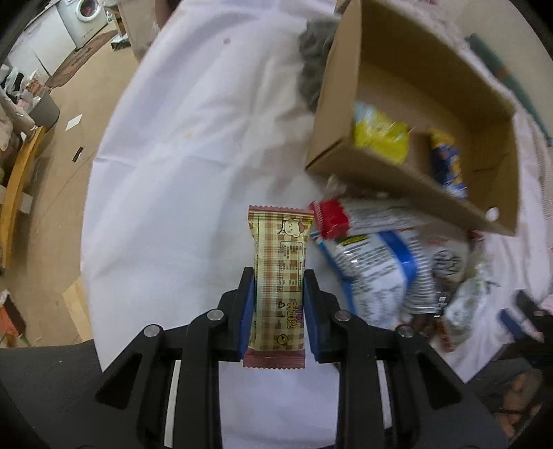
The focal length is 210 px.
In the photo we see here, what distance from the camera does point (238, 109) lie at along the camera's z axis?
208mm

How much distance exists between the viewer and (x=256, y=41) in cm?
23.3

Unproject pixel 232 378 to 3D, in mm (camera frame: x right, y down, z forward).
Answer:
(-40, 138, 148)

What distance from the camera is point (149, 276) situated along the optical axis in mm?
159

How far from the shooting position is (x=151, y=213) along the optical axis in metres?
0.171

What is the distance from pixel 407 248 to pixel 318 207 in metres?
0.084

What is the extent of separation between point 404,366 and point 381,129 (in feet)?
0.627

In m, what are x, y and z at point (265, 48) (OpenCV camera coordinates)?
(-0.018, -0.251, 0.233)

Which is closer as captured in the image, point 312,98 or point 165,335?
point 165,335

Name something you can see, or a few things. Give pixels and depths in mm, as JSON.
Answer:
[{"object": "cardboard box", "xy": [397, 180], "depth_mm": 138}, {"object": "checked snack bar", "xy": [279, 276], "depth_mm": 111}]

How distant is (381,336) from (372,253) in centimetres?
9.2

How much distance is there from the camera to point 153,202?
17.3cm

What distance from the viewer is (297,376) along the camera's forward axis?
0.508 ft

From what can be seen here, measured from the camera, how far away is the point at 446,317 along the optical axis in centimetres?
14.4

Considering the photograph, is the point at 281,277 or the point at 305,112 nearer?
the point at 281,277

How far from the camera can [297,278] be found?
0.369ft

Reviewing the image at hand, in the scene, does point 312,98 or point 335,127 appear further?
point 312,98

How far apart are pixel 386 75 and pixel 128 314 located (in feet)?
1.341
